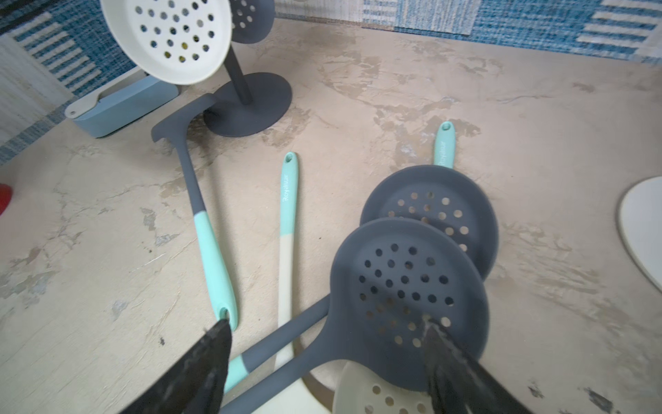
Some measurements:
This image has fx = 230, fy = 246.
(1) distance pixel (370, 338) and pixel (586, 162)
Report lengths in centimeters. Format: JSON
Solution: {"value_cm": 28.9}
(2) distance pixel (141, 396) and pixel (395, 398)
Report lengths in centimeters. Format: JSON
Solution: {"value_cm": 15.4}
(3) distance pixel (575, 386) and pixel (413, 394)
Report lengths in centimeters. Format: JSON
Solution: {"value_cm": 11.6}
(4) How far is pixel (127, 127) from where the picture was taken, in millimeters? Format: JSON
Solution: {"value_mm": 377}
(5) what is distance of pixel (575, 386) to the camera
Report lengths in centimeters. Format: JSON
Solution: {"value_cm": 16.3}
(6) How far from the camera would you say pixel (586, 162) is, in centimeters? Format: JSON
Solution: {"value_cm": 24.7}
